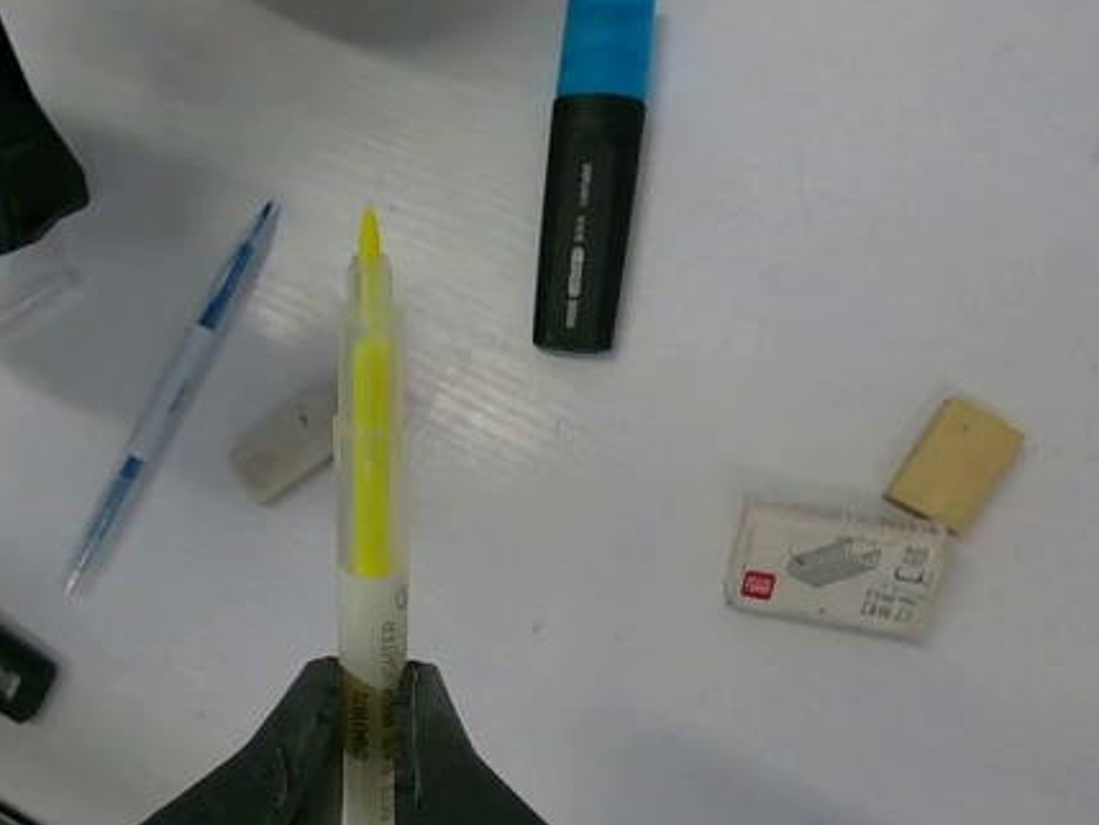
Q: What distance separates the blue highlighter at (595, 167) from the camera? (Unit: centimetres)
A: 29.1
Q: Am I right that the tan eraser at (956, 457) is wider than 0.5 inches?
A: Yes
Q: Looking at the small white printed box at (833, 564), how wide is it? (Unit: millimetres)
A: 31
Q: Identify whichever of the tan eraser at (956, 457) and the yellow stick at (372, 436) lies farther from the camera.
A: tan eraser
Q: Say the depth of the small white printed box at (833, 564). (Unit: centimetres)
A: 27.3
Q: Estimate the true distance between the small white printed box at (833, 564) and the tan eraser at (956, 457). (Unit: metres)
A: 0.045
